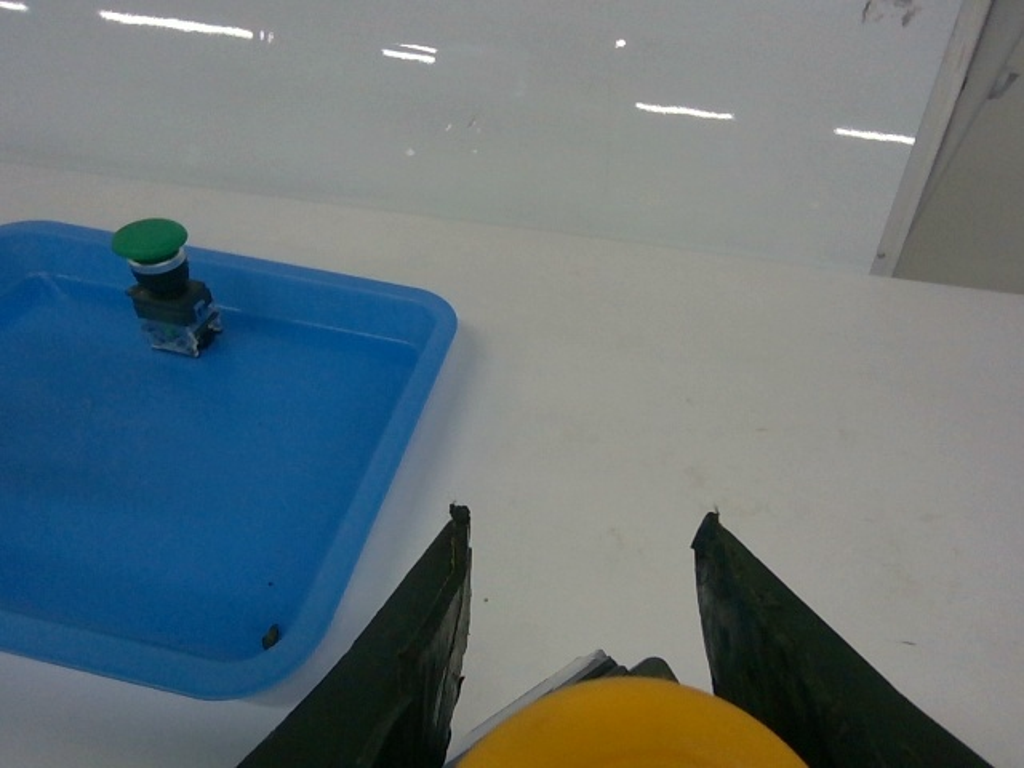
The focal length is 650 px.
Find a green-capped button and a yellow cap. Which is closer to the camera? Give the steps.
Green-capped button: at (148, 240), depth ≈ 34.6 cm
Yellow cap: at (620, 720), depth ≈ 6.1 cm
Comparison: 6.1 < 34.6
Closer: yellow cap
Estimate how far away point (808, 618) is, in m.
0.077
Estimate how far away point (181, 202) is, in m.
0.528
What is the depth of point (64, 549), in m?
0.294
